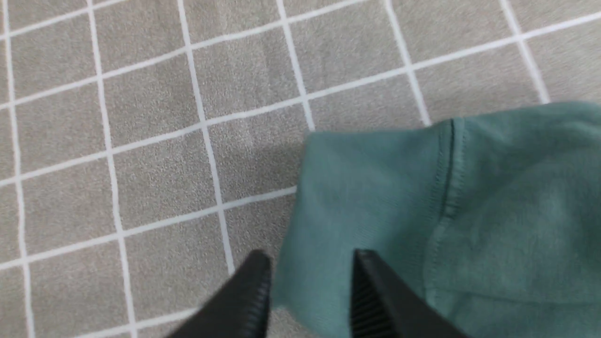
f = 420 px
Quick check: how far is the surface at x=273, y=74 from the surface at x=539, y=89? Report lengths in meters.
0.105

Find the distance between the surface at x=241, y=179 and the camera. Report lengths in meters.
0.174

Say the depth of the surface at x=53, y=163. Report lengths in meters.
0.193

Along the viewing direction, how far away is the surface at x=539, y=89? Report lengths in meters.
0.161

What's the camera's distance to the surface at x=268, y=120? Report lengths in meters.
0.178

Work out how far the surface at x=241, y=179 is from the surface at x=53, y=163. Report lengths in meters.
0.090

